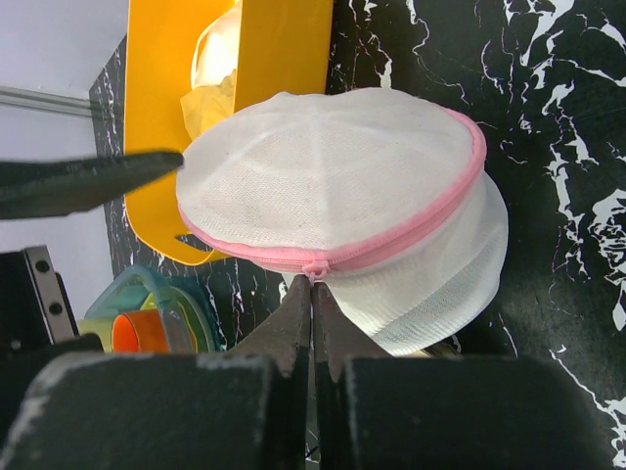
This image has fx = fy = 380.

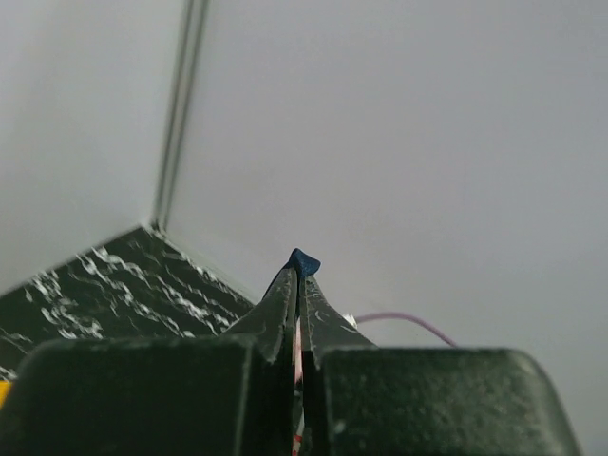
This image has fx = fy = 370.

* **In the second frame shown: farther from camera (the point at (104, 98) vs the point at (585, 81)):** The point at (104, 98).
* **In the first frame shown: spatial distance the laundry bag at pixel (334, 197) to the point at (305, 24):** 0.244 meters.
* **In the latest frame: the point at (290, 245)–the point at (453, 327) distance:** 0.350 meters.
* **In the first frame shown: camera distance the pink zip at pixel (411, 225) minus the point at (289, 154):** -0.024 meters.
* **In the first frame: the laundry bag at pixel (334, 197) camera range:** 0.156 meters.
